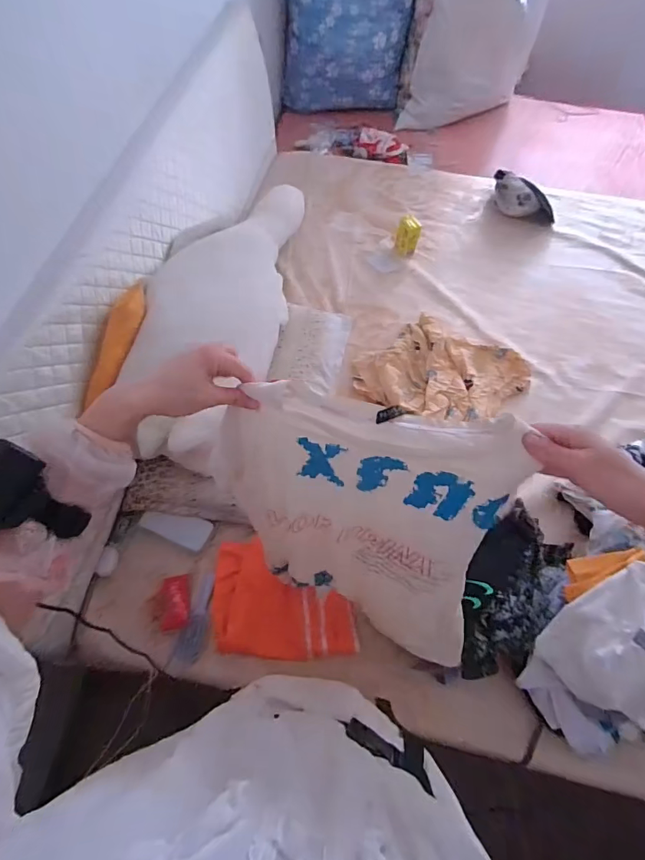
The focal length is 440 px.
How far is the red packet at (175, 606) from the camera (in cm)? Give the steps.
Opposite edges: (175, 575), (175, 630)
Real size: about 11.2 cm
Apparent size = 630 - 575 = 55 px
Depth = focal length * real size / apparent size = 440 * 11.2 / 55 = 89.6 cm
